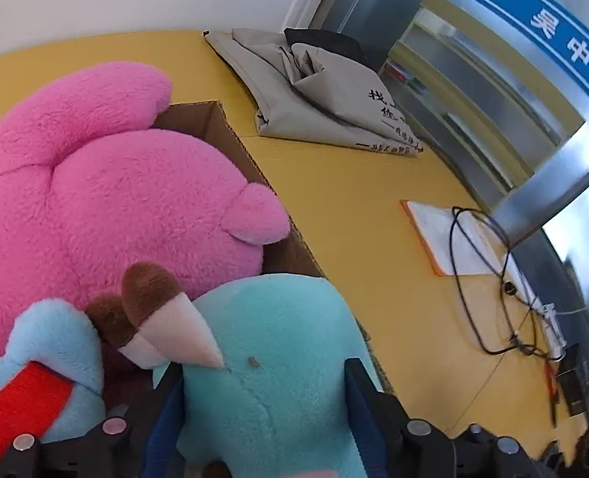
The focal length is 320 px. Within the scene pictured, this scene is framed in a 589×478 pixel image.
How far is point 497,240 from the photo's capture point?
0.495 meters

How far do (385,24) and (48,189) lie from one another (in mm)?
738

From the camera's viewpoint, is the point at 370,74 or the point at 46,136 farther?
the point at 370,74

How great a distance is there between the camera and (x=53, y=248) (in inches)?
4.35

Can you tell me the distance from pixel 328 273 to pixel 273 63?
13.13 inches

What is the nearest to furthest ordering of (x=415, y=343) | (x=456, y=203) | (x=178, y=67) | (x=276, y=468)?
(x=276, y=468)
(x=415, y=343)
(x=178, y=67)
(x=456, y=203)

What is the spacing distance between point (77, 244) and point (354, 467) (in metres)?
0.144

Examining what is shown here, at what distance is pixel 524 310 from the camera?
0.419 metres

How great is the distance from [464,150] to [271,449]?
0.634m

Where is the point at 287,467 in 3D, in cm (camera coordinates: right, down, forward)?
(-0.1, 7.4, 8.7)

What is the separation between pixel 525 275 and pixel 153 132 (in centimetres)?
63.7

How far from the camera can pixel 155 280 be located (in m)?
0.094

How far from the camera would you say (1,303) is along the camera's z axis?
3.62 inches

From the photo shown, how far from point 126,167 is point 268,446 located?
0.127 meters

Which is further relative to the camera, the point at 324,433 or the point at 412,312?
the point at 412,312

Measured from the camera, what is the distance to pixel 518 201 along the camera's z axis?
49.4cm

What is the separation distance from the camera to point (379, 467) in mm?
68

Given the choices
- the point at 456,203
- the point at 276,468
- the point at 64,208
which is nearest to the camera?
the point at 276,468

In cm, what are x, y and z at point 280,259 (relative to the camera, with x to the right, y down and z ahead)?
(-0.8, 1.2, 19.1)

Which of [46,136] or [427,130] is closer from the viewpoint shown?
[46,136]

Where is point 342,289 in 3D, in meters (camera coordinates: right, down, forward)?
(0.043, 0.044, 0.282)

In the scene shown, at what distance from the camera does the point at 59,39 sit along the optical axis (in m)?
0.374

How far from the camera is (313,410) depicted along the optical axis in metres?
0.092
